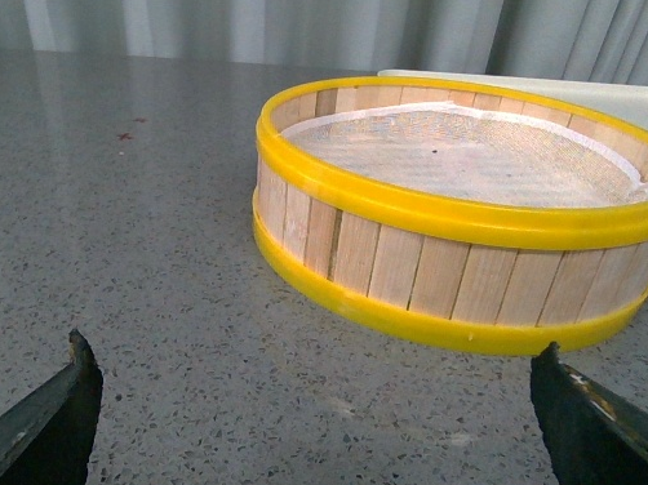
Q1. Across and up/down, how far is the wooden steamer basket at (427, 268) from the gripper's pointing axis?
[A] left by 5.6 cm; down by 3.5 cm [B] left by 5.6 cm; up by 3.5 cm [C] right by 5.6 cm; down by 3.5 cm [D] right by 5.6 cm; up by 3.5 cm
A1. [C]

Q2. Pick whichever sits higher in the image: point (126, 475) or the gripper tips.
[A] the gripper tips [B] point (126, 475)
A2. [A]

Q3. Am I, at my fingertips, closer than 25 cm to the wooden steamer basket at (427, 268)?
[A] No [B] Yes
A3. [B]

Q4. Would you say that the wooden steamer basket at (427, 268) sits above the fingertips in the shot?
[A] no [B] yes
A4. [B]

